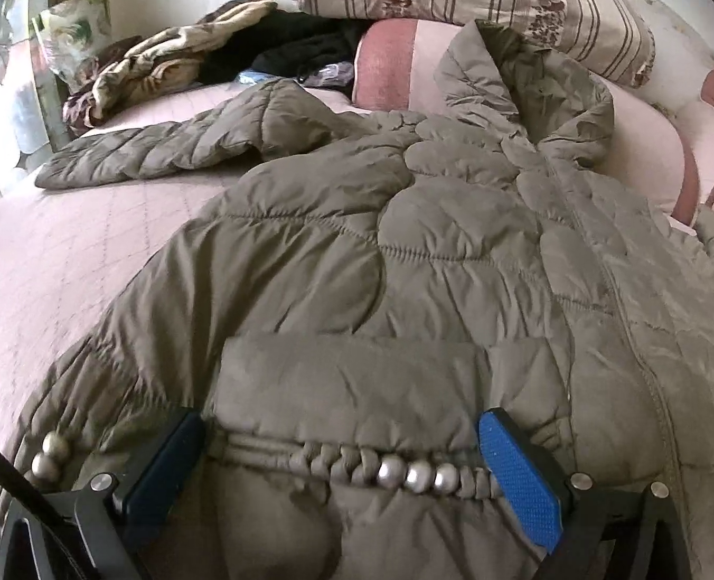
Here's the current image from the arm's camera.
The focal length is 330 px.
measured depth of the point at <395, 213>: 163 millimetres
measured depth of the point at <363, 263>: 136 millimetres
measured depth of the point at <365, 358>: 106 millimetres
